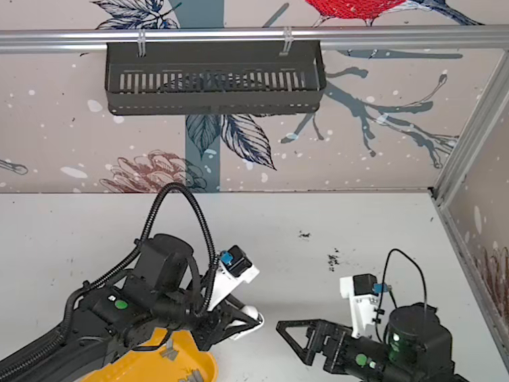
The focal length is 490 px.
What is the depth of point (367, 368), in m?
0.658
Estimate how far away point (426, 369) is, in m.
0.580
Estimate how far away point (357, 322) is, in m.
0.688
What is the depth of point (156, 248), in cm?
62.0
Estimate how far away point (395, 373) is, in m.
0.634
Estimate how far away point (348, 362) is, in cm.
67.6
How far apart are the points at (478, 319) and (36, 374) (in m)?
0.917
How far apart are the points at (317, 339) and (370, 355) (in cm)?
7.3
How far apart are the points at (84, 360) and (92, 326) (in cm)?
4.0
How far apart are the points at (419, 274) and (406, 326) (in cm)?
6.8
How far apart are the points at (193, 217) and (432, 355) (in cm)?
33.6
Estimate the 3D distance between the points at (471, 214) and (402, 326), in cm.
68.5
